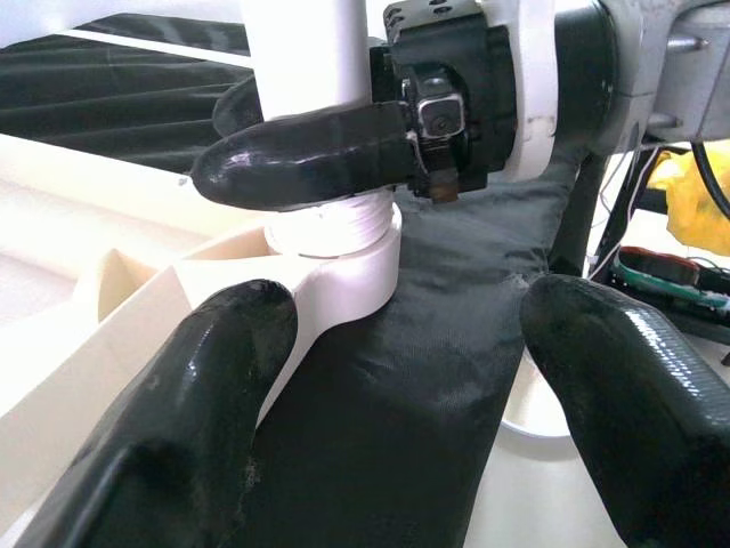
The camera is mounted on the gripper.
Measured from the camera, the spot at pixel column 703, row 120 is 133 millimetres away.
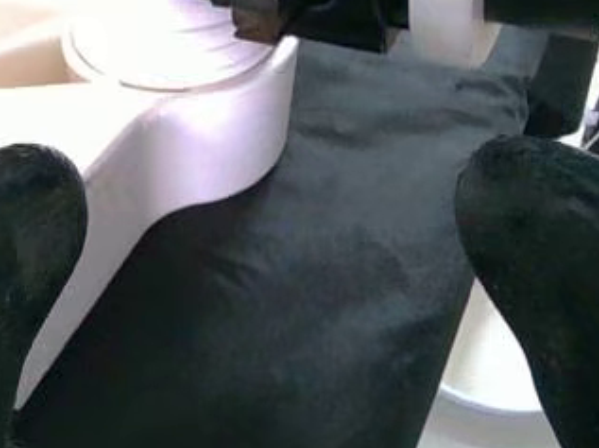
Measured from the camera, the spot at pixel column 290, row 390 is 194 millimetres away.
